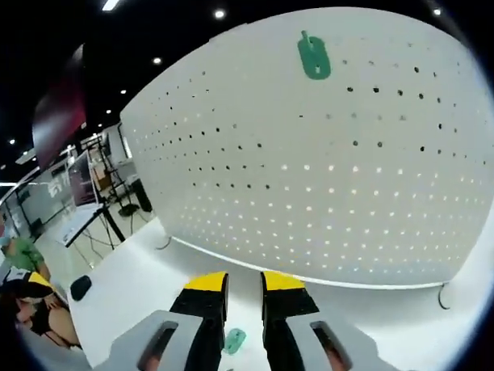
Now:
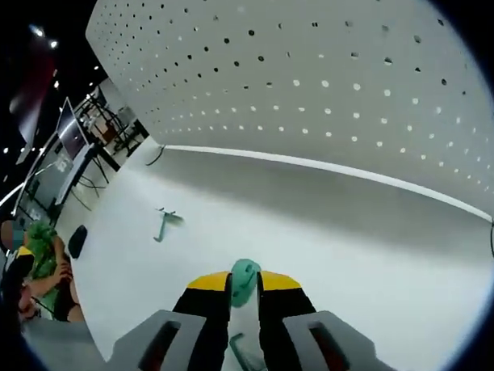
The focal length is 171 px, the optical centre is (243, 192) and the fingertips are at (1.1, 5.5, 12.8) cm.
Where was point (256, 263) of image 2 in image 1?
[244, 332]
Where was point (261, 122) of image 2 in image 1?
[262, 240]
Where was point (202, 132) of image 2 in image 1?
[207, 236]
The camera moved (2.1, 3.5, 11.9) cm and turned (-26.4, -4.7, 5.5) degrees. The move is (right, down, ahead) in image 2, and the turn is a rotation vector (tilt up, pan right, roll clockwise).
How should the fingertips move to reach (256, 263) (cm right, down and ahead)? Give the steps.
Same point in image 1: (244, 332)
Lens distortion: too large to triangulate
Depth ≈ 14.5 cm
Right of the camera ≈ 1.2 cm
Down from the camera ≈ 6.4 cm
From the fingertips = (right, down, depth) − fingertips = (1.2, 6.4, 14.5) − (1.1, 5.5, 12.8) = (0.1, 0.9, 1.7) cm
Is that point where the fingertips would close? no
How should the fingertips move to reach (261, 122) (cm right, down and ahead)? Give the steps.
Same point in image 1: (262, 240)
Lens distortion: too large to triangulate
Depth ≈ 17.4 cm
Right of the camera ≈ 2.0 cm
Down from the camera ≈ -7.6 cm
From the fingertips = (right, down, depth) − fingertips = (2.0, -7.6, 17.4) − (1.1, 5.5, 12.8) = (0.9, -13.1, 4.6) cm
Is that point where the fingertips would close? no
